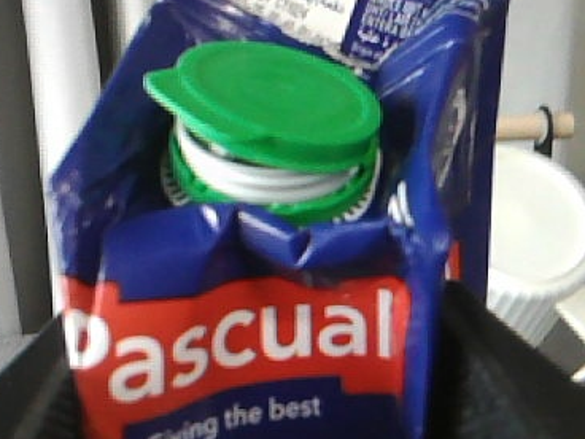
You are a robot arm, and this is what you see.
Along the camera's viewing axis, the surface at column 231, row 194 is 3.7 inches out.
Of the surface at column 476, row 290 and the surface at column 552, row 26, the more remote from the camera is the surface at column 552, row 26.
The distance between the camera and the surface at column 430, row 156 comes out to 3.8 inches.
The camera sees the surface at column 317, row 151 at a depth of 3.6 inches.
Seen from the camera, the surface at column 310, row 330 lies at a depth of 3.6 inches.
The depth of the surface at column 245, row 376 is 3.6 inches.
